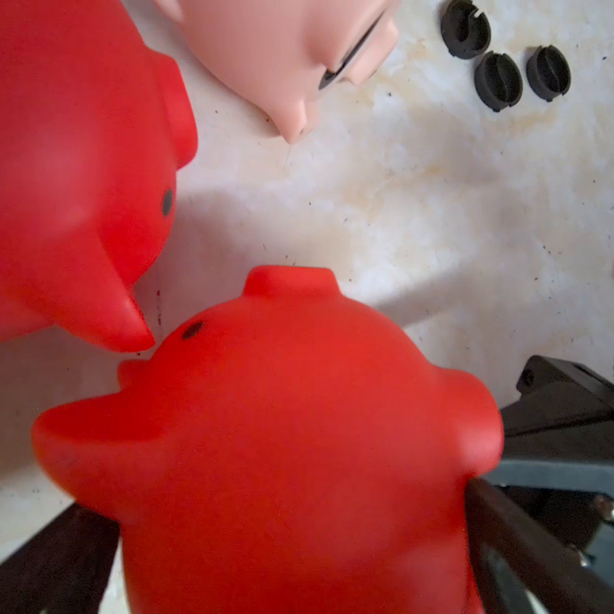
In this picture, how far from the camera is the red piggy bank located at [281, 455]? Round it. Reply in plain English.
Somewhere near 0.07 metres.

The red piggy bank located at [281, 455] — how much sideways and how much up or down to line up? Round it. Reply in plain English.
0.00 metres left and 0.03 metres up, roughly.

